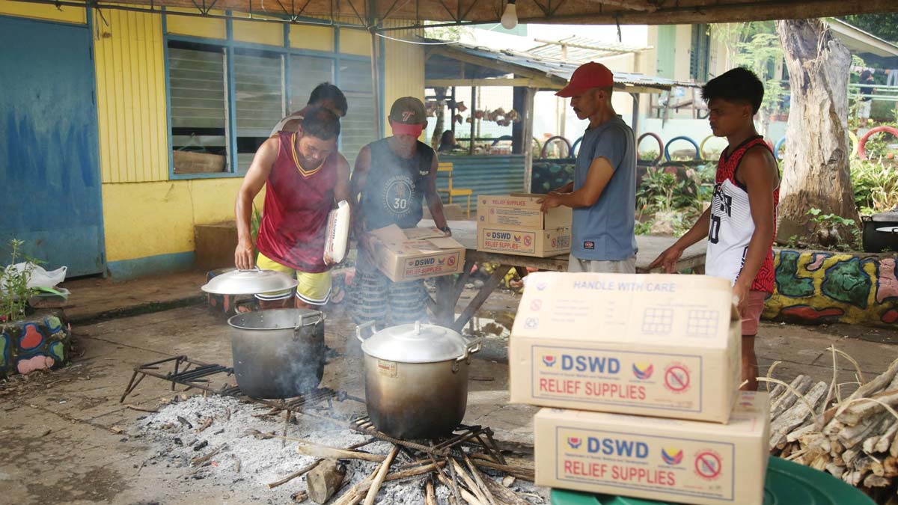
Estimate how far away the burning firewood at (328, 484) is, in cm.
344.1
